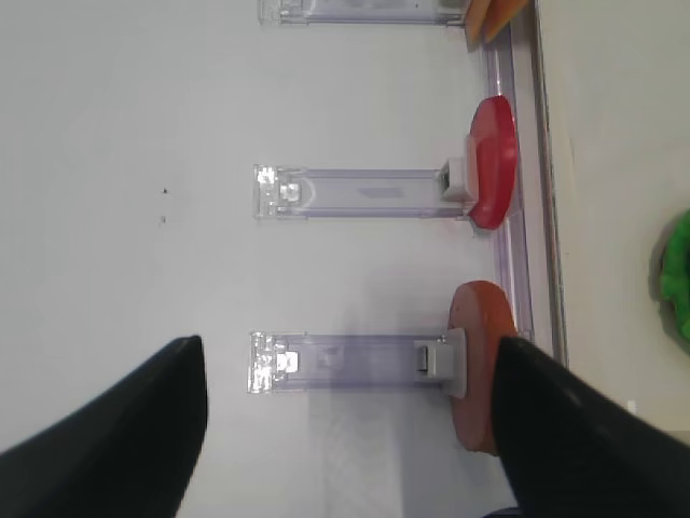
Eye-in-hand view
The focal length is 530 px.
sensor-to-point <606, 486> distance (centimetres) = 7
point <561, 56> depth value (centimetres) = 40
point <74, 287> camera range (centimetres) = 35
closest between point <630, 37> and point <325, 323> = point <325, 323>
